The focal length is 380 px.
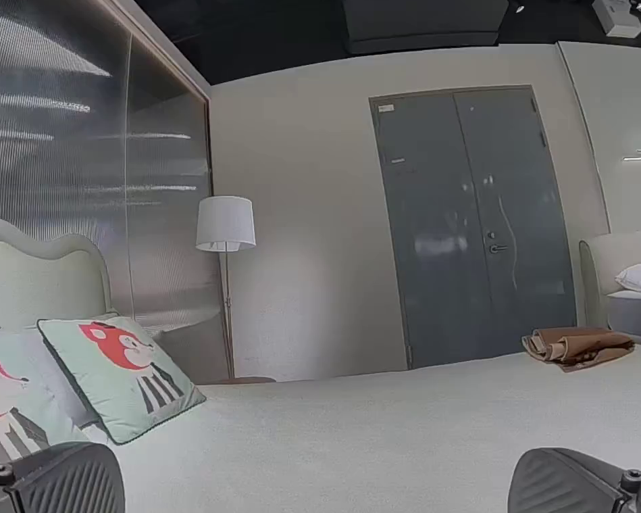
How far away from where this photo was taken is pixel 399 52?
2998mm

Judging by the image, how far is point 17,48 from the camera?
1.088m

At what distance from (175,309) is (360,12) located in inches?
97.05

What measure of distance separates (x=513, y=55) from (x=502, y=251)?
1.776 m

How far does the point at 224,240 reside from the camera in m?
2.253

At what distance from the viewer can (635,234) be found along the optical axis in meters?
2.453

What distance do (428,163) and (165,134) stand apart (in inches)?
77.52

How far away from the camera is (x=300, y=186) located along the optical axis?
118.81 inches

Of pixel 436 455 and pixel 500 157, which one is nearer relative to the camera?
pixel 436 455

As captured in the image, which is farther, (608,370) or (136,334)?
(136,334)

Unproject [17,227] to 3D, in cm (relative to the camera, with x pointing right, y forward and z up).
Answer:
(-108.1, 109.9, 11.3)

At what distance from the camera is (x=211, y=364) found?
2525 mm

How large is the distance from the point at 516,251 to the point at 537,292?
1.234 feet

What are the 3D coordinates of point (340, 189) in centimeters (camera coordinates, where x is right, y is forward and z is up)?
(15.3, 297.2, 52.3)

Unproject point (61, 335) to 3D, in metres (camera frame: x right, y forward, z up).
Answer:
(-0.699, 0.874, -0.208)

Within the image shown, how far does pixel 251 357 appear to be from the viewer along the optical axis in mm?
2927

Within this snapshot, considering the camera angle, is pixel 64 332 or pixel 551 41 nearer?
pixel 64 332

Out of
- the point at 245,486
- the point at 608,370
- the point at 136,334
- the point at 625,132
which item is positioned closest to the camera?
the point at 245,486

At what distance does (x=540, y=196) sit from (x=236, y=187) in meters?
2.486

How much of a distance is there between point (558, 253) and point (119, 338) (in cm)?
303.5

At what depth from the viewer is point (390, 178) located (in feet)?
9.645

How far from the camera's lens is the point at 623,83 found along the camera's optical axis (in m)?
2.676

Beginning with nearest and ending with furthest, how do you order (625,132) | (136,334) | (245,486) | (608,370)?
(245,486) → (608,370) → (136,334) → (625,132)
